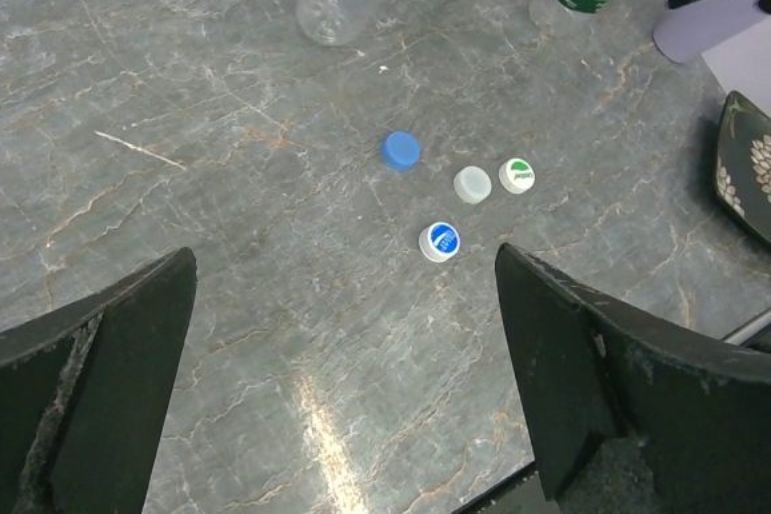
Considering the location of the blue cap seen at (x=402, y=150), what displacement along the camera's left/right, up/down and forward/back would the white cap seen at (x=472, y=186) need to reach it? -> left by 0.063 m, then up by 0.030 m, then back by 0.013 m
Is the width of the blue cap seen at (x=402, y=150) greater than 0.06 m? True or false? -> false
